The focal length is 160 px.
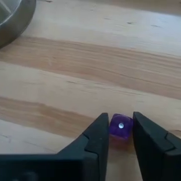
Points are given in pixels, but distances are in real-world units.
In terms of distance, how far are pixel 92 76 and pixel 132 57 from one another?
3.5 centimetres

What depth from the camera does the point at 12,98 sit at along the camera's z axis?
0.426 feet

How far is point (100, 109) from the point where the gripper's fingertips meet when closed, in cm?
1.7

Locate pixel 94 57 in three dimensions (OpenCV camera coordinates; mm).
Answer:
(4, -27, 130)

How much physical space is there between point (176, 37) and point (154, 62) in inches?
1.15

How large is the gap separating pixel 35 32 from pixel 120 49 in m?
0.074

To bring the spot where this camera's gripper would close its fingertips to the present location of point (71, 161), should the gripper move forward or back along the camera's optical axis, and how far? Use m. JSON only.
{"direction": "back", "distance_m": 0.072}

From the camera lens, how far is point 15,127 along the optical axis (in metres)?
0.123

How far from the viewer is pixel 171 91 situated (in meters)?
0.114

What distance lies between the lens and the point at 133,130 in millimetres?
94

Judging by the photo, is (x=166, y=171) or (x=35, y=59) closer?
(x=166, y=171)

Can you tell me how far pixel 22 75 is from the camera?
0.442 ft

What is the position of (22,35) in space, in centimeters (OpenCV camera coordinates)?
(-5.8, -4.7, 14.6)

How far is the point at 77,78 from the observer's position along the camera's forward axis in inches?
5.00

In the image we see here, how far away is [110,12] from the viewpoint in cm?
14.0

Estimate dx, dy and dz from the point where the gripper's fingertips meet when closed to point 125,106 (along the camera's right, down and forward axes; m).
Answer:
(0.004, -0.007, 0.008)

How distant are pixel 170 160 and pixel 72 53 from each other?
107 millimetres

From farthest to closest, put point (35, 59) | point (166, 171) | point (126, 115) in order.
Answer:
1. point (35, 59)
2. point (126, 115)
3. point (166, 171)

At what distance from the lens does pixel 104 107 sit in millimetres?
118

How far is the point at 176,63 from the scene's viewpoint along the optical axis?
119 millimetres

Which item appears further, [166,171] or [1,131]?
[1,131]

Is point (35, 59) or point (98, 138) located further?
point (35, 59)

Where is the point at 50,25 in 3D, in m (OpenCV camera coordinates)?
(-0.034, -0.057, 0.145)

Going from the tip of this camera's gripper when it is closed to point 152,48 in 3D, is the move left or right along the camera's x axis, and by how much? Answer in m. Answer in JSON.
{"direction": "right", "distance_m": 0.028}

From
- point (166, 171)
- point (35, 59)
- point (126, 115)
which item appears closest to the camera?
point (166, 171)

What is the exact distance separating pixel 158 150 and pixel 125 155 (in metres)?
0.051

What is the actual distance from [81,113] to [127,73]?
0.046 metres
